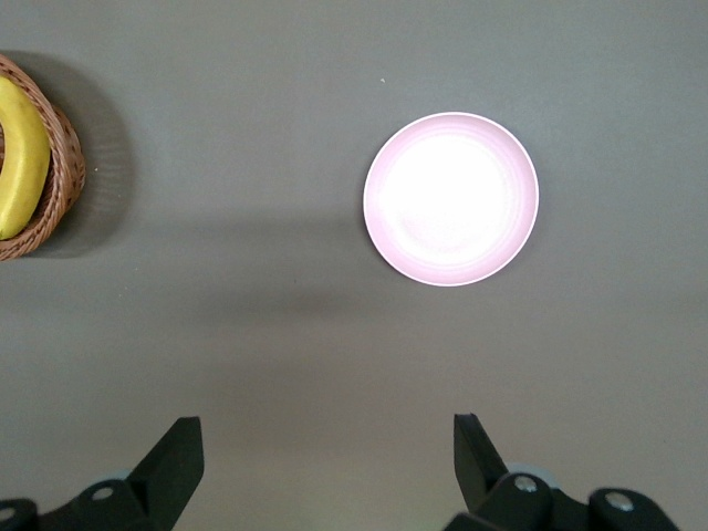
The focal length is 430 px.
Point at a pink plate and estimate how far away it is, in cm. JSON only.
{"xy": [450, 190], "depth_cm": 49.9}
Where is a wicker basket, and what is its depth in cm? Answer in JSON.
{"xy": [62, 187], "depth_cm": 47.8}
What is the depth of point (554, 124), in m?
0.481
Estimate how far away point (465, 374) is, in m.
0.555
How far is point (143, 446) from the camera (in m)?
0.622
